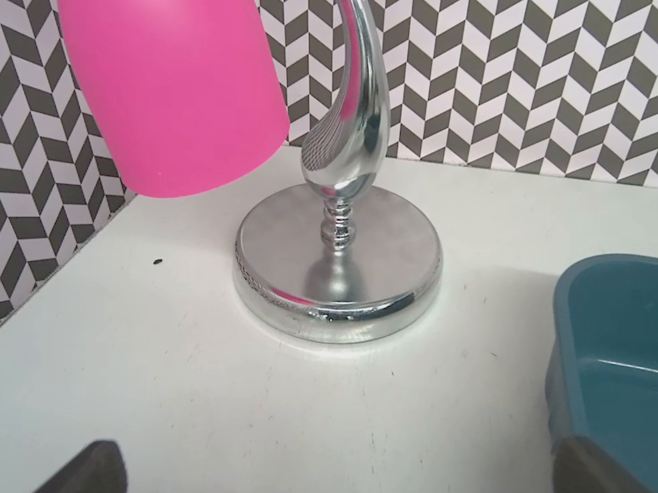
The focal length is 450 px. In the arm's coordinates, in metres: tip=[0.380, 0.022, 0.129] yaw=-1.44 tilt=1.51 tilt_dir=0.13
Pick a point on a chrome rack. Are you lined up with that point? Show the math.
Chrome rack: at (337, 280)
Spot straight below the gripper: below the image
Error right in the image: about 0.019 m
Error up in the image: about 0.158 m
Image right, in the arm's axes = (cos(yaw), sin(yaw)) = (cos(-1.44), sin(-1.44)) = (0.130, -0.991)
Image up, in the arm's axes = (-sin(yaw), cos(yaw)) = (0.991, 0.130)
Move = error right * image right + error up * image up = 0.019 * (0.130, -0.991) + 0.158 * (0.991, 0.130) = (0.159, 0.002) m
New position = tip + move = (0.380, 0.022) + (0.159, 0.002) = (0.539, 0.024) m
Distance to move = sqrt(0.159^2 + 0.002^2) = 0.159 m
Lined up (within 0.02 m)? 0.159 >= 0.02, so no
